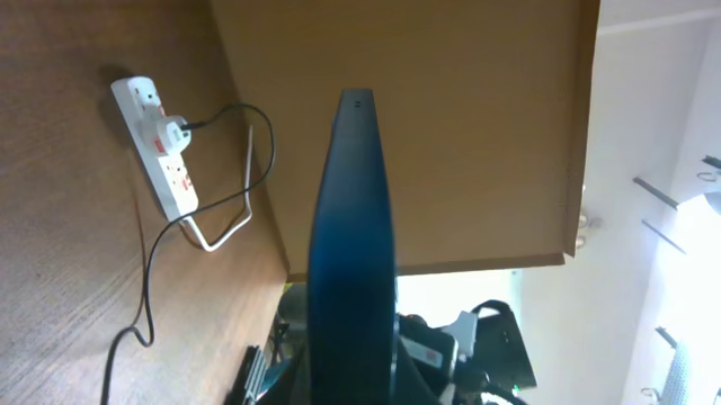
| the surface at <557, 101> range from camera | 819 millimeters |
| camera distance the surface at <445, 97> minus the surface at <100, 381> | 442 millimeters |
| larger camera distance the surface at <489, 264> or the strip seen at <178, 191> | the surface at <489, 264> |
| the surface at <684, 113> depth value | 2353 millimeters |
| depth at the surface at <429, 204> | 964 millimeters |
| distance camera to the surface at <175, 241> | 557 millimeters |
